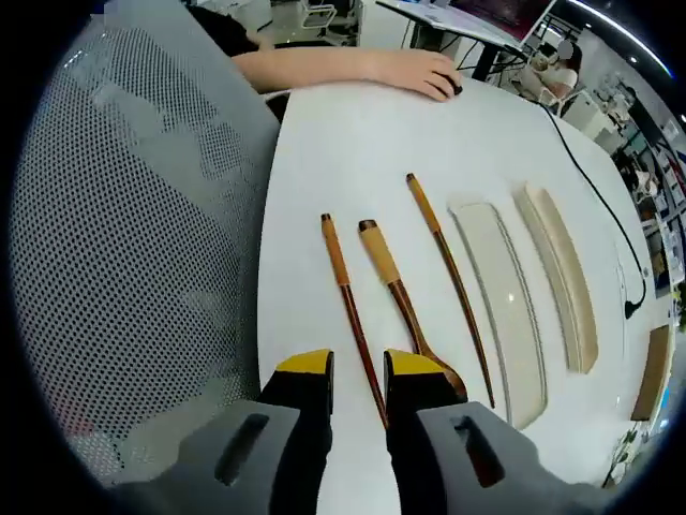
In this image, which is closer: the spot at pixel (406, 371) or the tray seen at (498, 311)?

the spot at pixel (406, 371)

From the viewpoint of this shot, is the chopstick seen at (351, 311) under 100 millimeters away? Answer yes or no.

no

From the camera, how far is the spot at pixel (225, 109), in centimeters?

16.2 centimeters

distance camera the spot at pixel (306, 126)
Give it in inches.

9.0 inches

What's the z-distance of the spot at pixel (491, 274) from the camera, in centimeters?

17.6 centimeters

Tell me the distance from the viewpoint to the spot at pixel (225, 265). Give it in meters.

0.169 meters

